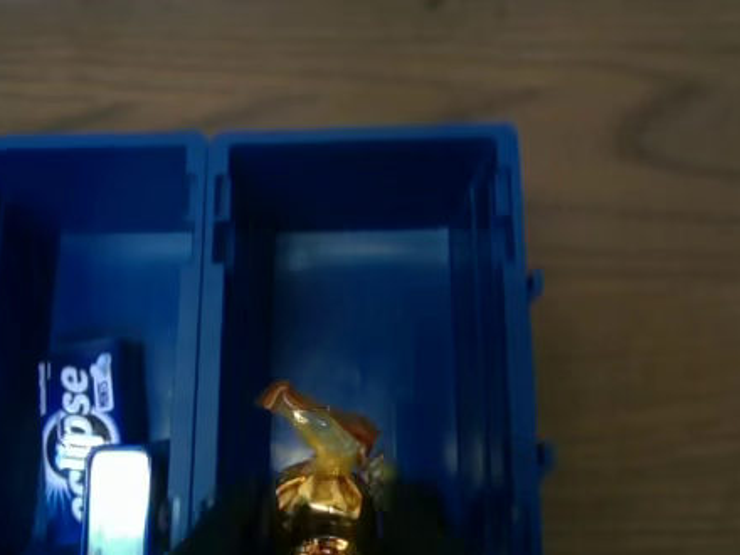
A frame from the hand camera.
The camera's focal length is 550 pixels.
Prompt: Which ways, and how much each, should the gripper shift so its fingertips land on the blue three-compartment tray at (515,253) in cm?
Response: right by 5.7cm, then up by 0.8cm, then forward by 8.7cm

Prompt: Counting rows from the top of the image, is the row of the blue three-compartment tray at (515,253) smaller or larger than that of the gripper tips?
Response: smaller

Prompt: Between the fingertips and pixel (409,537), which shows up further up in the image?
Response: the fingertips

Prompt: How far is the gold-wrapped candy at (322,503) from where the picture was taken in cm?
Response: 8.4cm

